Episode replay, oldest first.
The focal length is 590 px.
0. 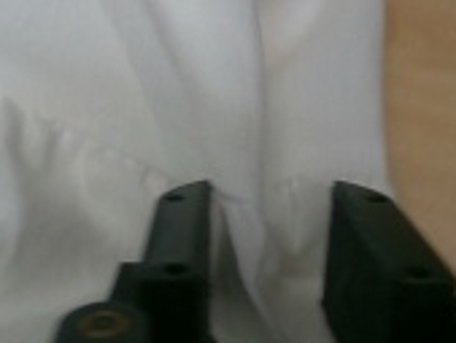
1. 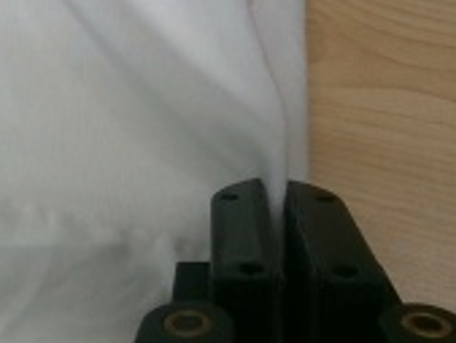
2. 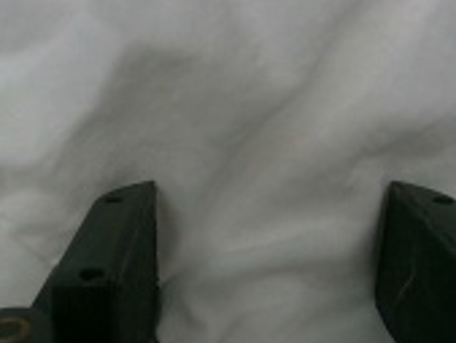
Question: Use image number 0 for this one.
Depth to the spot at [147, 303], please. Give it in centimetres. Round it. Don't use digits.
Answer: seven centimetres

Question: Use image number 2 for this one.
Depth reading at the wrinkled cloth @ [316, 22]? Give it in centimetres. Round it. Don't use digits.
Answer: twelve centimetres

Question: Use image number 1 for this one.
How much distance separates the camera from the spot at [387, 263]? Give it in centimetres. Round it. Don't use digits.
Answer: twelve centimetres

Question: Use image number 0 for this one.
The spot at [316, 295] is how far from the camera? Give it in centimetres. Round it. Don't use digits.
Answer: ten centimetres

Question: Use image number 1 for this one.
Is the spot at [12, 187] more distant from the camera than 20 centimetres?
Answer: no

